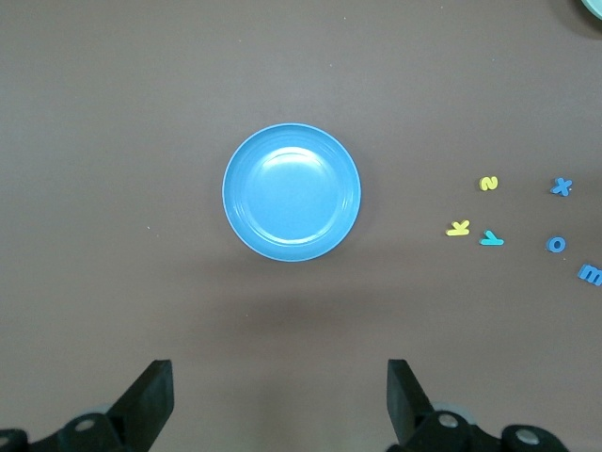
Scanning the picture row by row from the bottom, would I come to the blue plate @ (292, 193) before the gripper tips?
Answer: No.
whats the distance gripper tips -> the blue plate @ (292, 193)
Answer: Around 39.0 cm to the blue plate @ (292, 193).
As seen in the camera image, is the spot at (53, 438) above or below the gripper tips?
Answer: The spot at (53, 438) appears below the gripper tips in the camera image.
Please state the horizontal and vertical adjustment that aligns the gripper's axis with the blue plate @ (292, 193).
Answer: Move the gripper 0.8 cm to the left and 8.3 cm up.
